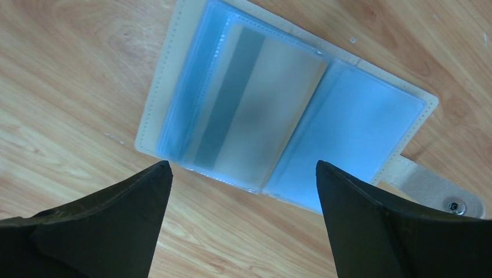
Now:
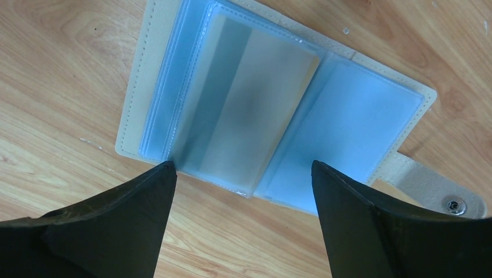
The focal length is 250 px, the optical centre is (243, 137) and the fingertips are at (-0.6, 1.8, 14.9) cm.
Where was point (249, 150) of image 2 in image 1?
[259, 150]
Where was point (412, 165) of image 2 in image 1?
[415, 168]
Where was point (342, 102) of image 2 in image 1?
[347, 105]
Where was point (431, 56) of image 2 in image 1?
[434, 65]
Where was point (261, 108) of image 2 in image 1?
[271, 111]
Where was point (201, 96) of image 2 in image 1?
[216, 98]
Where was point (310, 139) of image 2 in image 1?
[316, 142]
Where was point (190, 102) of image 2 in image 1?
[206, 103]
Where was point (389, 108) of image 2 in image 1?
[392, 112]
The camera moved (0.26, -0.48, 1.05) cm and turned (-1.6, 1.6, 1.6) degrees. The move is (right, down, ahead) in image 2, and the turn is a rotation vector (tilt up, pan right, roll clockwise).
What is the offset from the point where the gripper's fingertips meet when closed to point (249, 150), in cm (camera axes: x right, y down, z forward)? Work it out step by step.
In image 1: (259, 150)
Lens distortion: small
Without the rotation = (259, 150) rotated by (1.6, -1.6, -1.6) degrees = (252, 143)
Disparity in y = 143 - 150 = -7 px, too small to triangulate
Depth by eye ≈ 14.4 cm
Right of the camera = (x - centre x) · depth / focal length = (249 - 243) · 14.4 / 250 = 0.3 cm
Down from the camera = (y - centre y) · depth / focal length = (150 - 137) · 14.4 / 250 = 0.7 cm
Offset = (right, down, depth) - fingertips = (0.3, 0.7, 14.4) - (-0.6, 1.8, 14.9) = (0.9, -1.1, -0.5) cm
Between the fingers? maybe
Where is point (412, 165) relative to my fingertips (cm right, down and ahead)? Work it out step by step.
In image 1: (415, 168)
Lens distortion: small
Without the rotation = (415, 168) rotated by (1.6, -1.6, -1.6) degrees = (405, 156)
Disparity in y = 156 - 165 = -9 px, too small to triangulate
Depth by eye ≈ 15.7 cm
Right of the camera = (x - centre x) · depth / focal length = (412 - 243) · 15.7 / 250 = 10.6 cm
Down from the camera = (y - centre y) · depth / focal length = (165 - 137) · 15.7 / 250 = 1.8 cm
Offset = (right, down, depth) - fingertips = (10.6, 1.8, 15.7) - (-0.6, 1.8, 14.9) = (11.2, 0.0, 0.8) cm
Between the fingers? no
